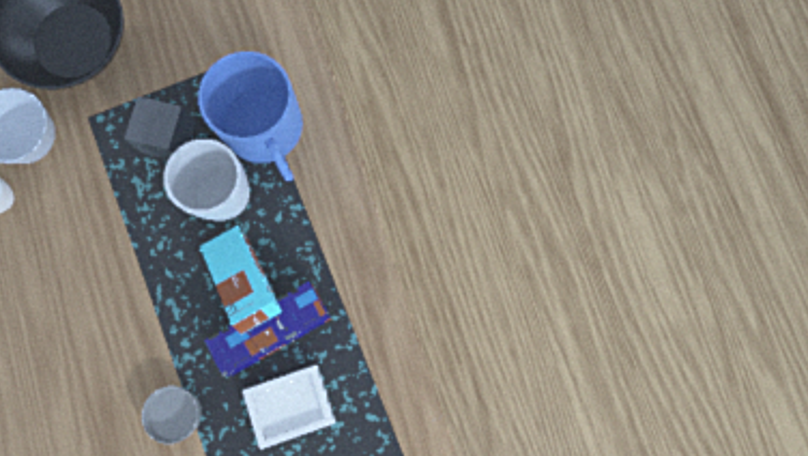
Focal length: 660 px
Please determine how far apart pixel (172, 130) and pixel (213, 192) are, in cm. about 8 centimeters
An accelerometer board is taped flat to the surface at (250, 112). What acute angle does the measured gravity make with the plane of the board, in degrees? about 90 deg
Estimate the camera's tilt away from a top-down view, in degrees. about 11 deg
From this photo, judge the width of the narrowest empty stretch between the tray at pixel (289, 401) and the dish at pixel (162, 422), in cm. about 5 centimeters
